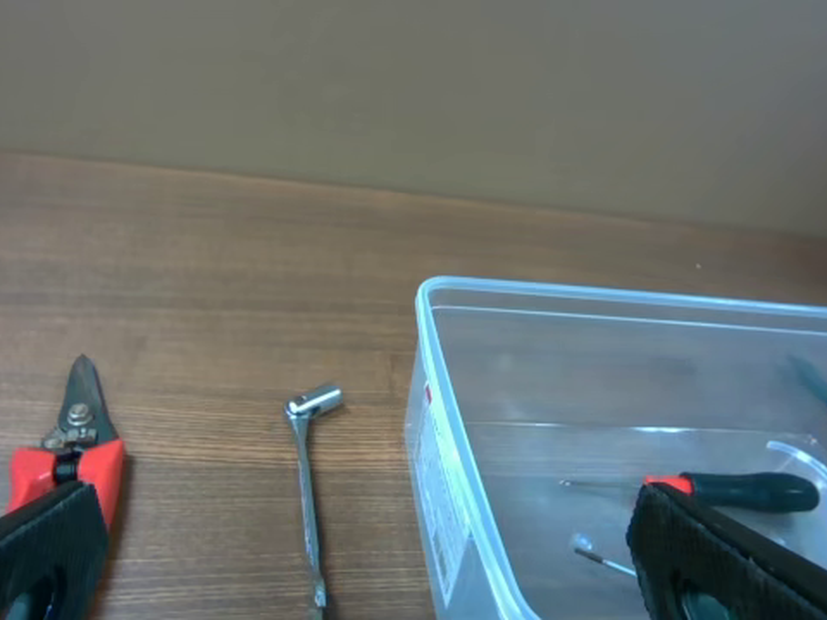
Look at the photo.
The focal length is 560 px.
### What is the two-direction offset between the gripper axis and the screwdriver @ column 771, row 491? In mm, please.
225mm right, 155mm down

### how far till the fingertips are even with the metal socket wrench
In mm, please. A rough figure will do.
about 199mm

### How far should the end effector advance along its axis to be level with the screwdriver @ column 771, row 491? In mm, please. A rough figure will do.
about 165mm

